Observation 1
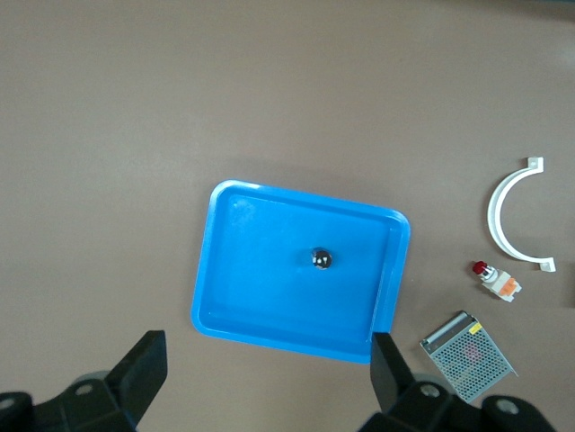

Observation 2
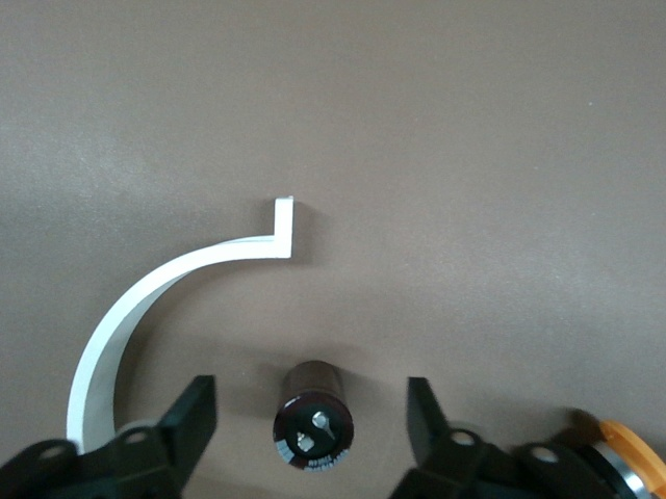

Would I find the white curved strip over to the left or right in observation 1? Right.
